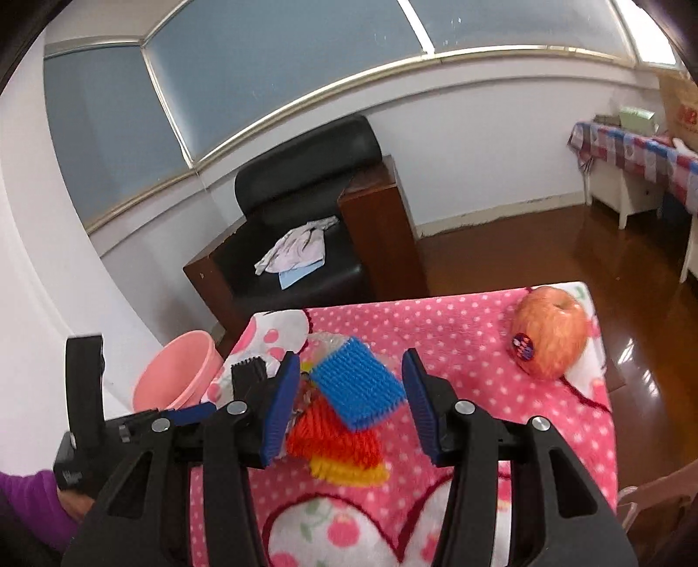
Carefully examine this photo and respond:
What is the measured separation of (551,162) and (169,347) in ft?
6.220

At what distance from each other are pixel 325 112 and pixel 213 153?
0.748 m

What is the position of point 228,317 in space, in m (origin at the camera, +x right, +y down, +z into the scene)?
(-0.530, 0.133, 1.086)

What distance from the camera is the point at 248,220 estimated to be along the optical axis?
3.898 feet

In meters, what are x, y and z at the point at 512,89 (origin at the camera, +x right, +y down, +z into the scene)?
(0.861, -1.048, 0.932)

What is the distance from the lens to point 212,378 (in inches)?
14.85

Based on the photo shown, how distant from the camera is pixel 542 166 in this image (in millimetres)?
1147

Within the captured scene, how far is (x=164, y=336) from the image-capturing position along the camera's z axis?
114.0cm

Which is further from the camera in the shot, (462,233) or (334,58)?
(462,233)

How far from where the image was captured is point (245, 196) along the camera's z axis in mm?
1315

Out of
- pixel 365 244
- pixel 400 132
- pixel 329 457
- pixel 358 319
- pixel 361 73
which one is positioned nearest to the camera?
pixel 329 457

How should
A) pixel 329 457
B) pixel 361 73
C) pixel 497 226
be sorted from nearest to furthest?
1. pixel 329 457
2. pixel 361 73
3. pixel 497 226

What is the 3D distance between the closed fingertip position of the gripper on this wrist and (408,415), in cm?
14.4

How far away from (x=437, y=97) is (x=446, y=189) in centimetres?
53.0

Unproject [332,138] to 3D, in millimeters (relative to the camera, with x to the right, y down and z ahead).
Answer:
(-87, -719, 1151)

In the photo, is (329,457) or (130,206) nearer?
(329,457)

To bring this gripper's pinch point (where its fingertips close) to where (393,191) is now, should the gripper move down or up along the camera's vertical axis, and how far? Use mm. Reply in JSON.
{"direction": "up", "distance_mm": 299}

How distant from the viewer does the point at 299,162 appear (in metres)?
1.208

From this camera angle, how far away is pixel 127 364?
29.49 inches

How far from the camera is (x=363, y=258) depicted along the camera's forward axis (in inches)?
32.87

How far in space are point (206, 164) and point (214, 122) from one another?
28.1 centimetres

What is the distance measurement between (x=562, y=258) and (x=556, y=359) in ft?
3.786

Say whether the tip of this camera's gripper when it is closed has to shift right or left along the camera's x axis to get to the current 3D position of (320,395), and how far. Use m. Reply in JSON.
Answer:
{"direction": "left", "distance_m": 0.028}

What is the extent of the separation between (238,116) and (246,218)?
0.664 meters

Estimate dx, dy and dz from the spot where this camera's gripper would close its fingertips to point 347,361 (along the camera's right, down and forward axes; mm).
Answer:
(-4, 28, 101)

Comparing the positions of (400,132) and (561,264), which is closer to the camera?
(561,264)

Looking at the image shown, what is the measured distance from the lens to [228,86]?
1.127 metres
